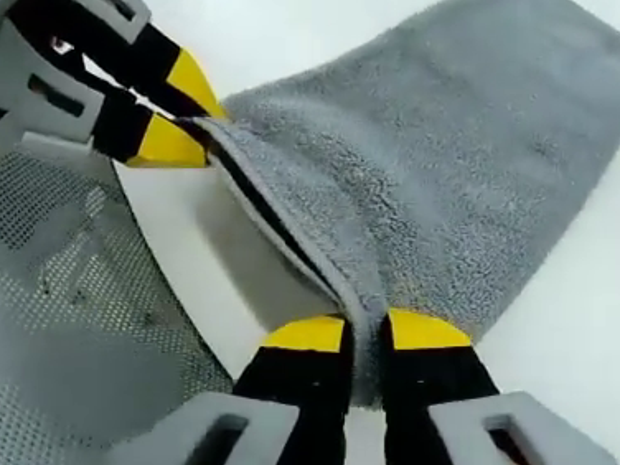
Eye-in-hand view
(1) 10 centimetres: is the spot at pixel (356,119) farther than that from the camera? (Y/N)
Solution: Y
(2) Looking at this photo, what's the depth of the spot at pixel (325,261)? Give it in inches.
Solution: about 5 inches
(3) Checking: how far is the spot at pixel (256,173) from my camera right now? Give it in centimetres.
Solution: about 14 centimetres
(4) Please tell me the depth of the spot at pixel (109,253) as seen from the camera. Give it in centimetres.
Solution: about 20 centimetres
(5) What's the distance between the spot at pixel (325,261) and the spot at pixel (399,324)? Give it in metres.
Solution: about 0.04 metres
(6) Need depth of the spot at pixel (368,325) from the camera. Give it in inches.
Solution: about 4 inches
